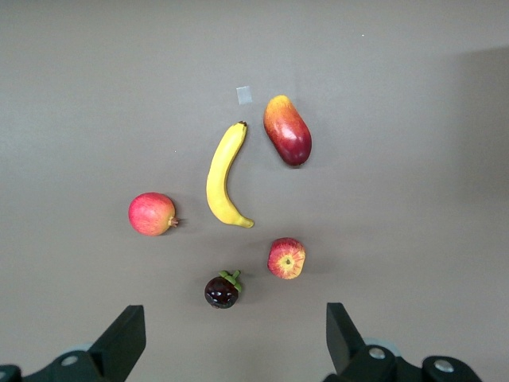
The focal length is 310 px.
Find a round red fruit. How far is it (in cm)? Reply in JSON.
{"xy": [152, 213], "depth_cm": 52.1}
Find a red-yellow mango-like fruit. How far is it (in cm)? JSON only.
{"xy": [287, 129], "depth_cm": 50.0}
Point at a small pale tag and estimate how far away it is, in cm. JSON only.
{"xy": [245, 95], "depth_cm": 55.0}
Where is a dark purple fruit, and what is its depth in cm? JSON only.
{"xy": [222, 290], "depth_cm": 54.3}
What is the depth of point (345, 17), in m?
0.523
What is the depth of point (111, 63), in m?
0.552
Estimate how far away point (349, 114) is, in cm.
54.5
